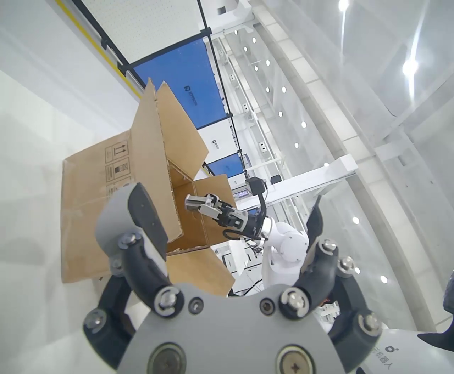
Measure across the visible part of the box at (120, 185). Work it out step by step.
Physical span ≈ 41.7 cm
Edge pixels: (62, 183), (230, 190)
Span in the image = √((230 - 62)² + (190 - 183)²) = 168 px
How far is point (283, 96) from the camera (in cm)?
609.4
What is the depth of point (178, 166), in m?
0.487
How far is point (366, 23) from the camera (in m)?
3.111
